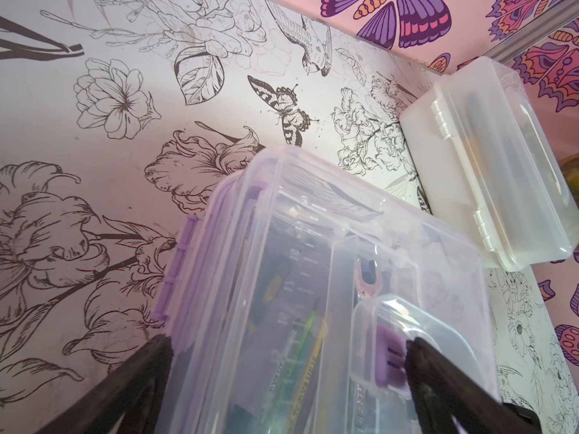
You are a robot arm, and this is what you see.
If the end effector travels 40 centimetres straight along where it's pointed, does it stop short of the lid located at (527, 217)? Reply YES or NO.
NO

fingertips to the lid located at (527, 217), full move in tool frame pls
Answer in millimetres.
The gripper should go 290 millimetres right, 51 millimetres down and 199 millimetres forward.

